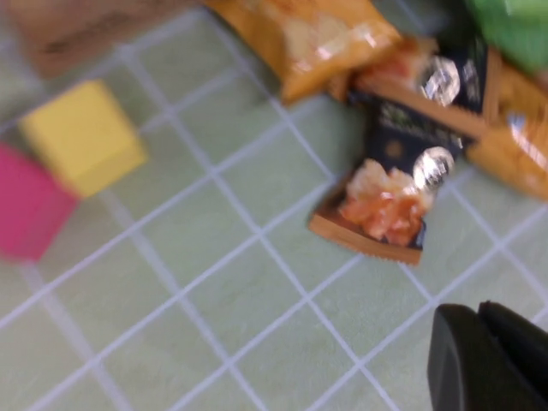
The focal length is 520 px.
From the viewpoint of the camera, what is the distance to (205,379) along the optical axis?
0.252 meters

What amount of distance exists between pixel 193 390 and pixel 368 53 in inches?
7.56

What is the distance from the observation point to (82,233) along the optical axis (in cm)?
26.3

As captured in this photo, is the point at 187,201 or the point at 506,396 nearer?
the point at 506,396

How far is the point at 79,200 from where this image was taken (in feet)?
0.868

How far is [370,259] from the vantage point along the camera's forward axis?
0.272 meters

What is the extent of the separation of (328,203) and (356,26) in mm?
93

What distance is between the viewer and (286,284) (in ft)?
0.870

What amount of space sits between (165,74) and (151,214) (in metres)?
0.080

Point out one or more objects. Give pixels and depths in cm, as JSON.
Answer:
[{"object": "small dark packet", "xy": [394, 183], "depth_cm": 25.7}, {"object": "yellow block", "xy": [81, 138], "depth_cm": 23.6}]

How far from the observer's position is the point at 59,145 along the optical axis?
0.234m

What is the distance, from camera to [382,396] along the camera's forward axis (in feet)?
0.842

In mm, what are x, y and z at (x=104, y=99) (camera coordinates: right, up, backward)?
(-77, 52, -241)

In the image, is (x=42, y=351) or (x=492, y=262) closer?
(x=42, y=351)

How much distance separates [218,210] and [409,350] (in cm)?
12.1

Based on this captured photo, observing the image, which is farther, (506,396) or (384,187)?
(384,187)

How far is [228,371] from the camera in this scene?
25.3cm

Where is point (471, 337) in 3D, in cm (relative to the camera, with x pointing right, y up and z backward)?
(3.6, -2.3, -9.4)
